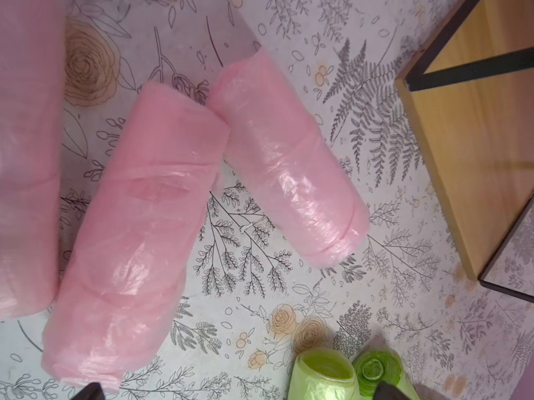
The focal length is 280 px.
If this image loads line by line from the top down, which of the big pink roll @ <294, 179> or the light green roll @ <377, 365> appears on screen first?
The big pink roll.
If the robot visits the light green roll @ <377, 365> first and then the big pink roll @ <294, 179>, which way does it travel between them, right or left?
Left.
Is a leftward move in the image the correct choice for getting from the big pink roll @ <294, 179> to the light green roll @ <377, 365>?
No.
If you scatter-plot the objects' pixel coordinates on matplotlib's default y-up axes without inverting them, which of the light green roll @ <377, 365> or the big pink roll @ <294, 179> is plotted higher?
The light green roll.
